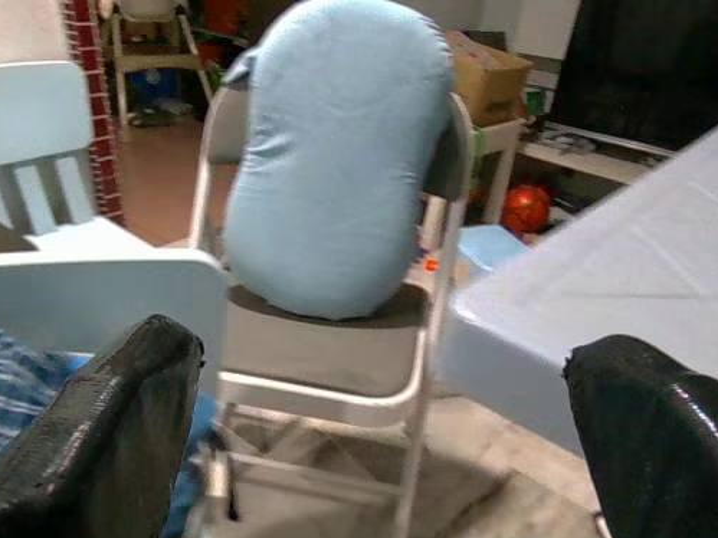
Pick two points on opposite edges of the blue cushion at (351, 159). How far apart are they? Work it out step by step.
Actual span ≈ 28.6 cm
Endpoints: (240, 158), (430, 161)
Span in the image = √((430 - 240)² + (161 - 158)²) = 190 px
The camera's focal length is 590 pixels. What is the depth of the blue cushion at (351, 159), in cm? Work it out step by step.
Distance from the camera = focal length · actual span / span in the image = 590 · 28.6 / 190 = 88.8 cm
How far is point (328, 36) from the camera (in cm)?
84.6
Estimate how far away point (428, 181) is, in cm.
90.9
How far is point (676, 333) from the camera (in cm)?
30.0
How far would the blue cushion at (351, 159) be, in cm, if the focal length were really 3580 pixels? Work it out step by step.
Distance from the camera = focal length · actual span / span in the image = 3580 · 28.6 / 190 = 538.9 cm
